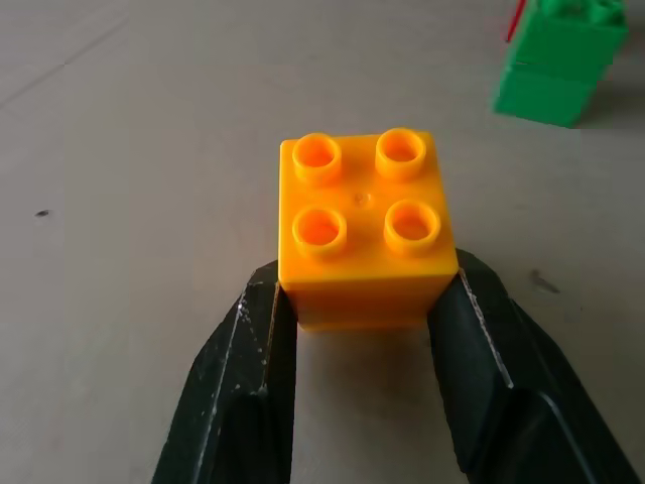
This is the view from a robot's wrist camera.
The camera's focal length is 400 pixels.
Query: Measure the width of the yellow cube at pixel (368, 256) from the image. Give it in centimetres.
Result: 3.3
